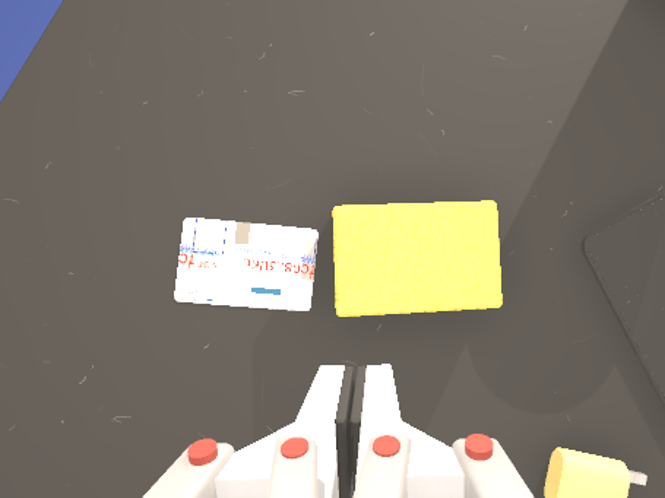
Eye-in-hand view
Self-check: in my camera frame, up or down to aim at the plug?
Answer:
Down
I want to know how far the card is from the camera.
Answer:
12.9 in
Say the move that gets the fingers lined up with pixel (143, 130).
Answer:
6.1 in left; 1.6 in up
